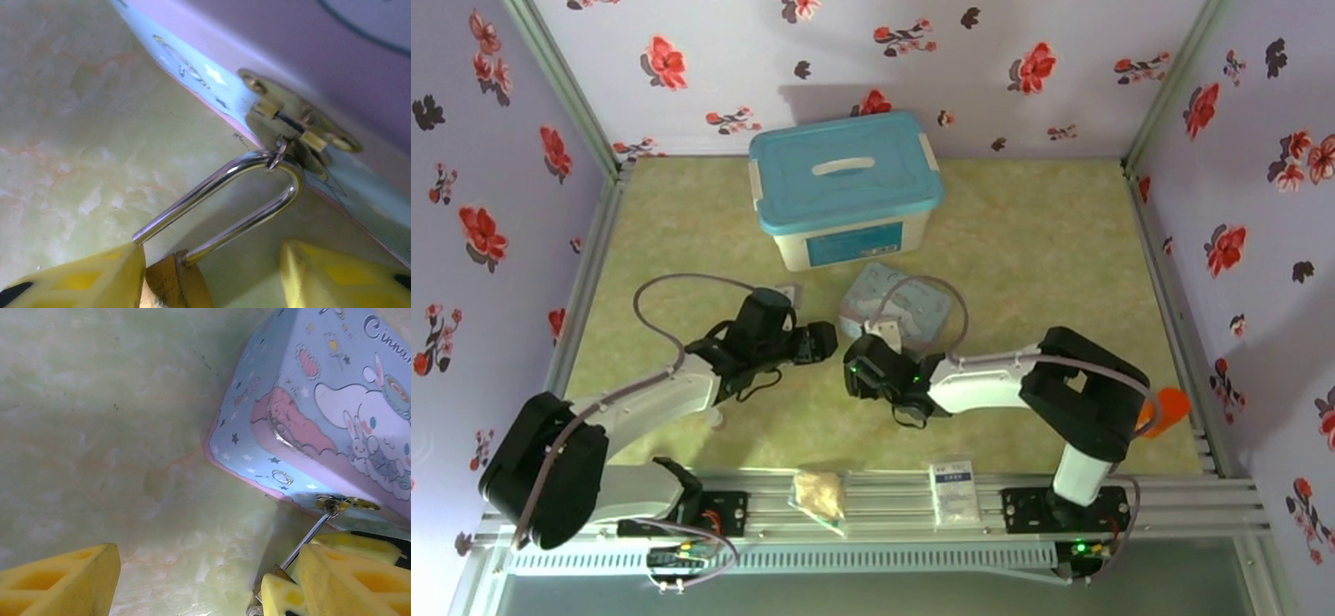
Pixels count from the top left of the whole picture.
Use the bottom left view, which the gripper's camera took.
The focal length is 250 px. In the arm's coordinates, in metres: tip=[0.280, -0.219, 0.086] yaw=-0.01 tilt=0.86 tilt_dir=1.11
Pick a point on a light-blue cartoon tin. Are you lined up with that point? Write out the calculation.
Light-blue cartoon tin: at (334, 403)
Spot straight below the gripper: (157, 533)
Offset right in the picture ~ 0.073 m
Offset up in the picture ~ 0.071 m
Picture right, in the arm's axes = (cos(yaw), sin(yaw)) = (cos(-0.01), sin(-0.01)) = (1.000, -0.010)
Picture up, in the arm's axes = (-sin(yaw), cos(yaw)) = (0.010, 1.000)
Move = offset right * picture right + offset up * picture up = 0.073 * (1.000, -0.010) + 0.071 * (0.010, 1.000) = (0.074, 0.070) m
Goal = tip + move = (0.280, -0.219) + (0.074, 0.070) = (0.354, -0.149) m
Length of the move = sqrt(0.074**2 + 0.070**2) = 0.102 m
Lined up (within 0.02 m)? 0.102 >= 0.02, so no
